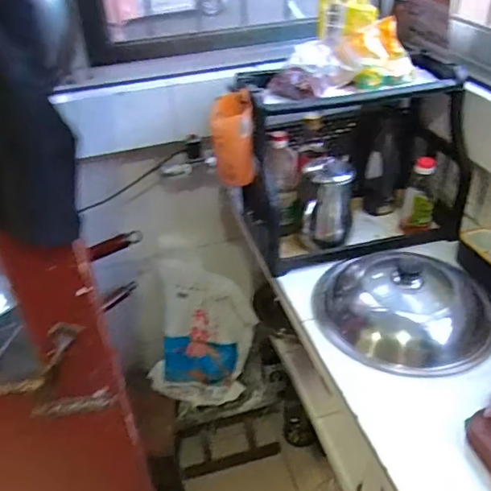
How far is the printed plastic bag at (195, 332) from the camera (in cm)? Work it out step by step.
Endpoints: (200, 265), (200, 406)
Actual size: about 39.9 cm
Apparent size = 406 - 265 = 141 px
Focal length: about 520 px
Depth = focal length * actual size / apparent size = 520 * 39.9 / 141 = 147.1 cm
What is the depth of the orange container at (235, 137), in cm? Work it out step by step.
Endpoints: (229, 91), (235, 186)
Actual size: about 17.7 cm
Apparent size = sqrt((235 - 229)^2 + (186 - 91)^2) = 95 px
Depth = focal length * actual size / apparent size = 520 * 17.7 / 95 = 96.9 cm
